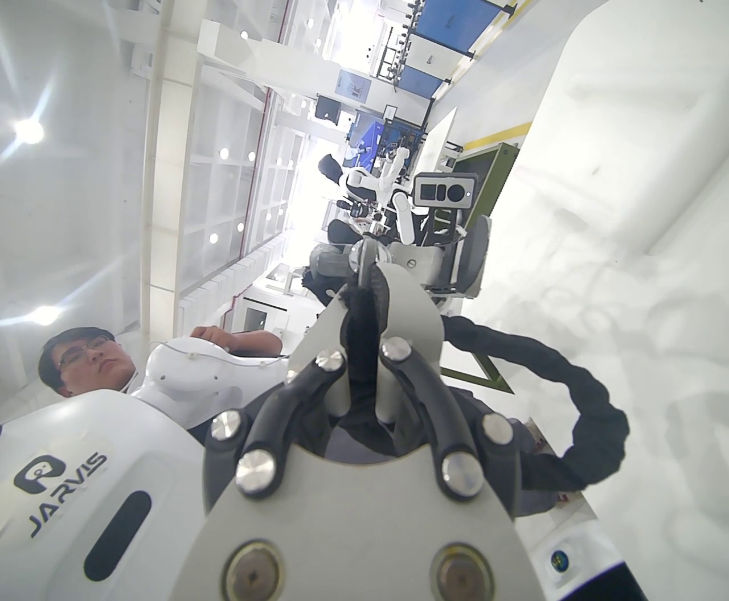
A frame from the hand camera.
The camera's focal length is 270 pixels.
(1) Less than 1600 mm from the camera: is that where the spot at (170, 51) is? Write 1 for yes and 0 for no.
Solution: 0
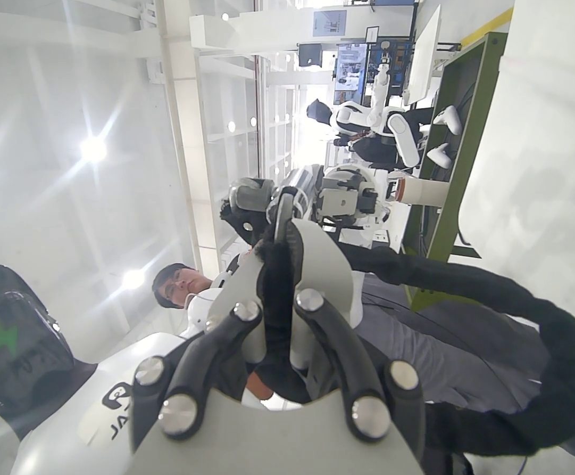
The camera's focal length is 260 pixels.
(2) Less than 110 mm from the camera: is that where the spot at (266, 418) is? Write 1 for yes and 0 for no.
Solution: 1
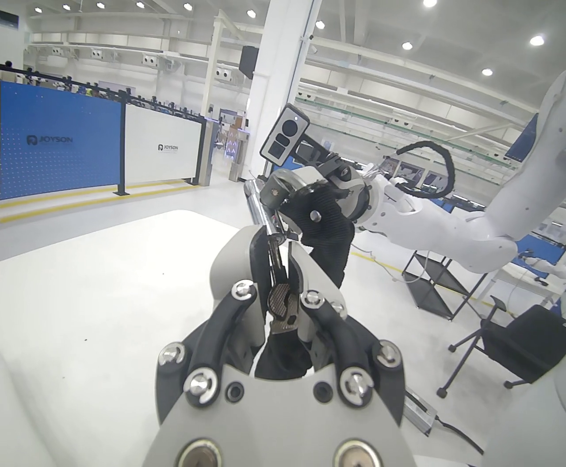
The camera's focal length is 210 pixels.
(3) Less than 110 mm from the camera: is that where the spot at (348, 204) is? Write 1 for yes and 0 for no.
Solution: 0
